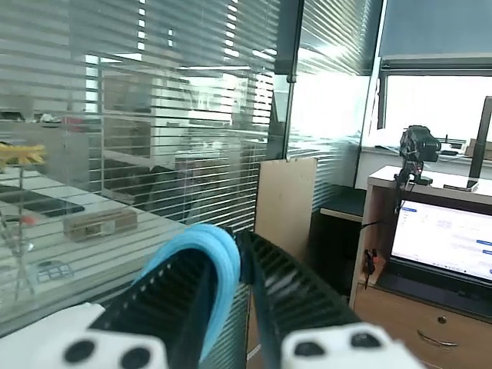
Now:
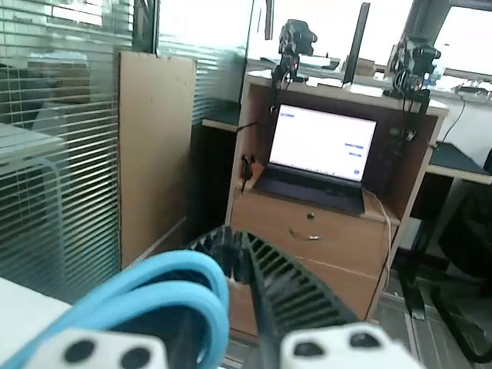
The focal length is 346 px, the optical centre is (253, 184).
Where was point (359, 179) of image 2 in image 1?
out of view
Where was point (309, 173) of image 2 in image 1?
[437, 269]
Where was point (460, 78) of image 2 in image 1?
out of view
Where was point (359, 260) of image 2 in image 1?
out of view
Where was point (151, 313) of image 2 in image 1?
on the gripper
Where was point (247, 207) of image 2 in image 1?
[371, 304]
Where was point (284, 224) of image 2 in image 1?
[411, 325]
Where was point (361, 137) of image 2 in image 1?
out of view
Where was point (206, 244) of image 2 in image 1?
on the gripper
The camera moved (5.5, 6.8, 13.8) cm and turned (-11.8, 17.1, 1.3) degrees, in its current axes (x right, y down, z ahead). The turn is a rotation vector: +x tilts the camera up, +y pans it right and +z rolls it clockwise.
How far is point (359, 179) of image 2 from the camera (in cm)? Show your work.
Match in image 1: out of view, so can't triangulate
Depth: about 152.6 cm
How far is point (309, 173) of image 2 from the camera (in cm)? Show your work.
Match in image 1: (437, 269)
Lens distortion: small
Without the rotation = (437, 269) rotated by (11.8, -17.1, -1.3) degrees = (317, 188)
Parallax in y = 188 - 173 = 15 px
Pixels from centre = 188 - 184 = 4 px
Depth = (focal length * move down - pixels from centre * move ahead) / parallax = (346 * 6.8 - 4 * 13.8) / 15 = (2352.8 - 55.2) / 15 = 2297.6 / 15 = 153.2 cm
